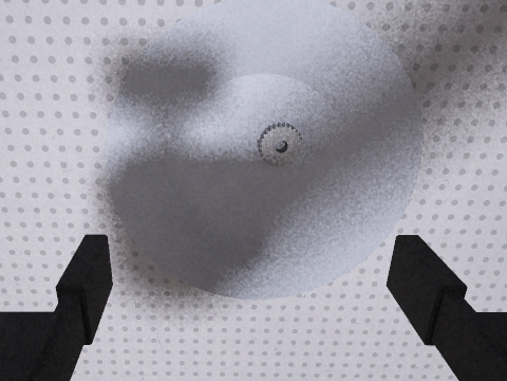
[request] Quick one: lateral offset from the jaws to the plate at <218, 168>?
[reply] 0.6 cm to the left
[request] Is my hand nearer to the spot at <267, 312> or to the gear at <284, 152>?
a: the spot at <267, 312> b: the gear at <284, 152>
[reply] b
[request] If the gripper moves 5.5 cm in the direction it points, is it still short of the plate at <218, 168>, or not?
a: No b: Yes
[reply] b
[request] Teleop here — fingers closer to the spot at <53, 236> or the spot at <175, 147>?
a: the spot at <175, 147> b: the spot at <53, 236>
[reply] a
